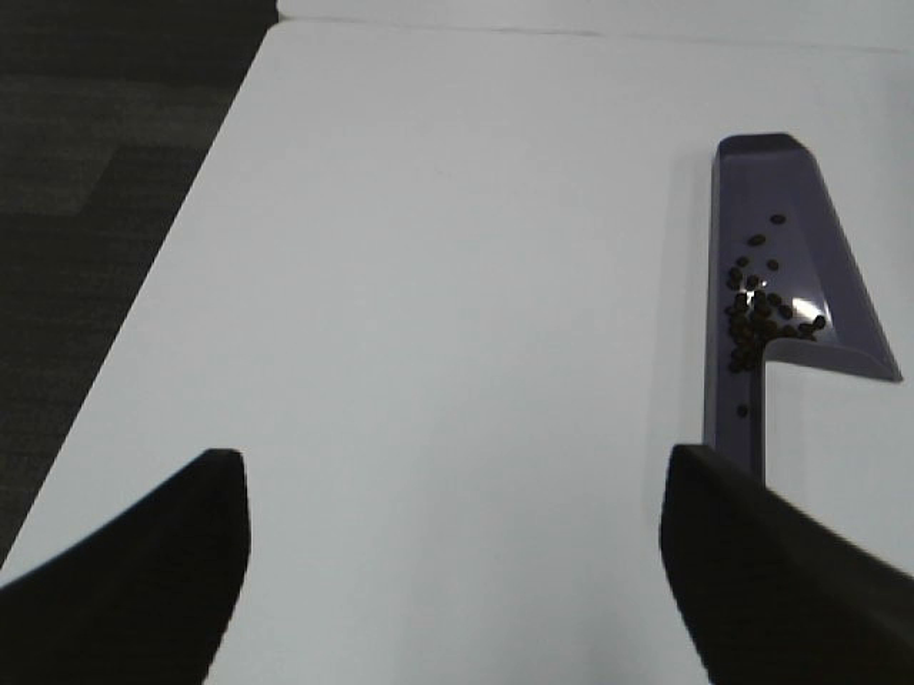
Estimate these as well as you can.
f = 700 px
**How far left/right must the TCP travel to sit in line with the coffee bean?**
right 19.6 cm

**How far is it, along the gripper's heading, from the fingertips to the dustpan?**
35.0 cm

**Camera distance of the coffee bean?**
45.3 cm

